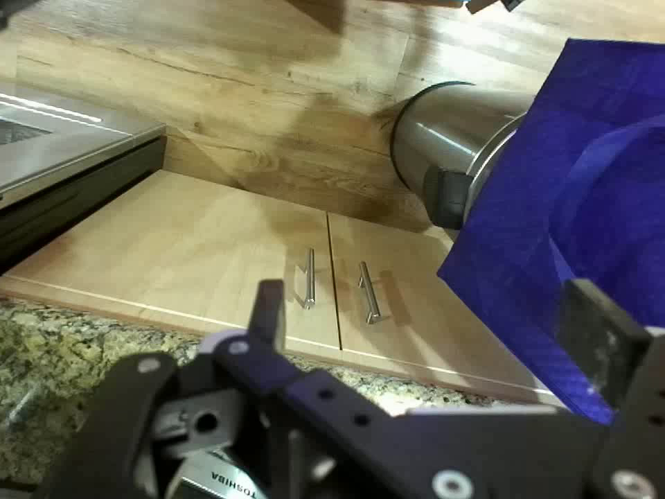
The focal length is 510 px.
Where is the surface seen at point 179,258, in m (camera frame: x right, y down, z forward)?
(-0.222, 0.013, 0.739)

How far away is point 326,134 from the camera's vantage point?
1.269 metres

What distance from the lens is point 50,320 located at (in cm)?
46.9

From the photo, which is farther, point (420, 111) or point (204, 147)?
point (204, 147)

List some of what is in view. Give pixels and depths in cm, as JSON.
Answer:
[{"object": "steel bin", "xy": [458, 132], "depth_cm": 80.7}]

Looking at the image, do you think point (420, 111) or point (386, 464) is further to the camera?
point (420, 111)

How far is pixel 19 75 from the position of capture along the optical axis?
118.6 cm

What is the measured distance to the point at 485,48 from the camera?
1220 mm

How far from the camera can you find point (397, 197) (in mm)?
1332

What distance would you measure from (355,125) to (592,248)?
2.865 feet

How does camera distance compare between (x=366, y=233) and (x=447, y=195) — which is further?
(x=366, y=233)

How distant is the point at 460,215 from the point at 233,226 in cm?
44.5

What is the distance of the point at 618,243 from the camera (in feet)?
1.461

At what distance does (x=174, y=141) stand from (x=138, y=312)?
31.09 inches

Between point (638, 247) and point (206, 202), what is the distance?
80.6 cm

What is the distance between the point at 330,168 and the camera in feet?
4.256

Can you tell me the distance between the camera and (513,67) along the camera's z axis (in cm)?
123.5

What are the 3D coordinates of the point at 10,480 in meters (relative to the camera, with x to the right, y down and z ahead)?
(-0.328, 0.235, 0.515)
